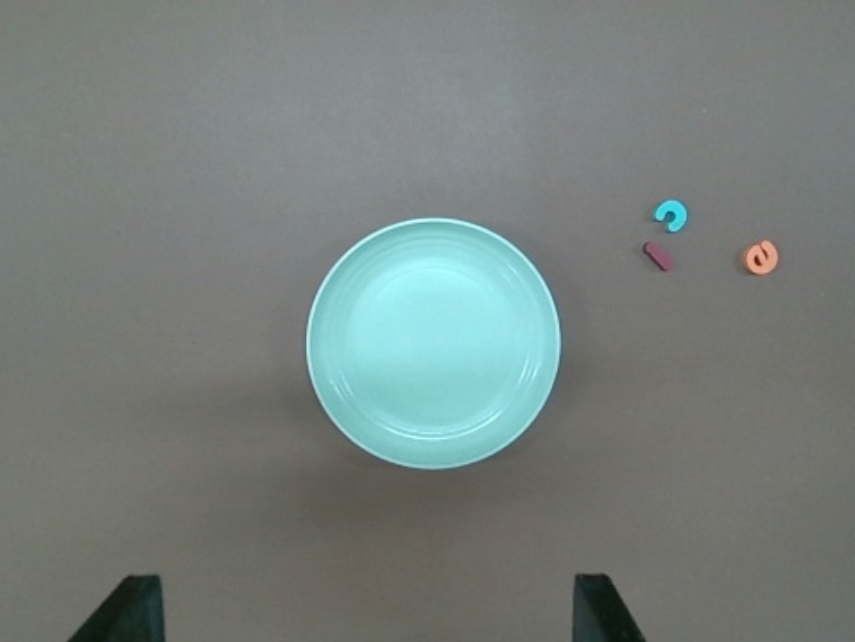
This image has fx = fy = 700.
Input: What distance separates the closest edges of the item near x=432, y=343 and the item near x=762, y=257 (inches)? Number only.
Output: 6.3
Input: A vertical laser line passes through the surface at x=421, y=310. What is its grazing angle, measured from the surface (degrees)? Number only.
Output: 89
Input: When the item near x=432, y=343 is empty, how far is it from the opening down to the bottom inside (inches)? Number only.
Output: 0.8
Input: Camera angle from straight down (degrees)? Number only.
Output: 8
